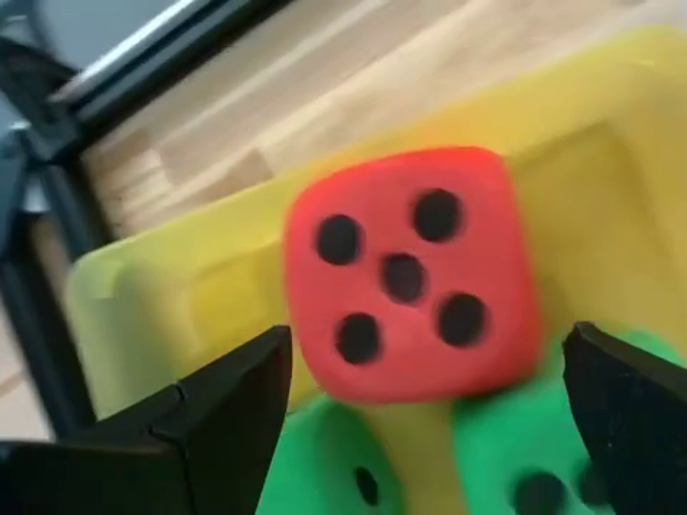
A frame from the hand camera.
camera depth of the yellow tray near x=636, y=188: 7.6 inches
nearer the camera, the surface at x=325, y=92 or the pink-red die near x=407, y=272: the pink-red die near x=407, y=272
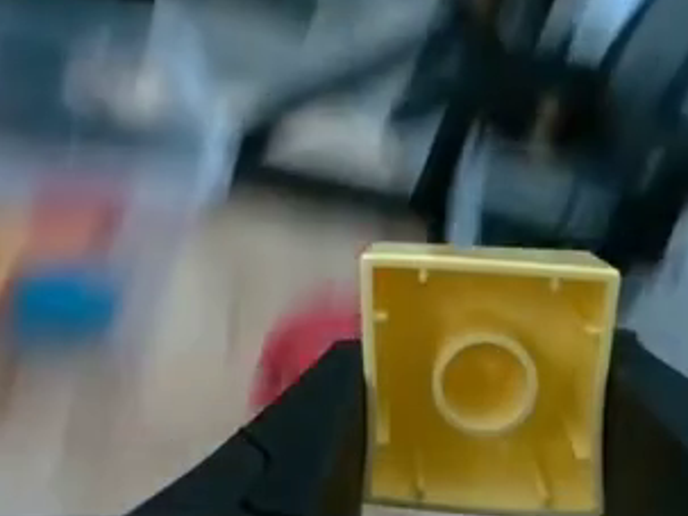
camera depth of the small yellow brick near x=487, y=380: 3.8 inches
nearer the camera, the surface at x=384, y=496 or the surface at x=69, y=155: the surface at x=384, y=496
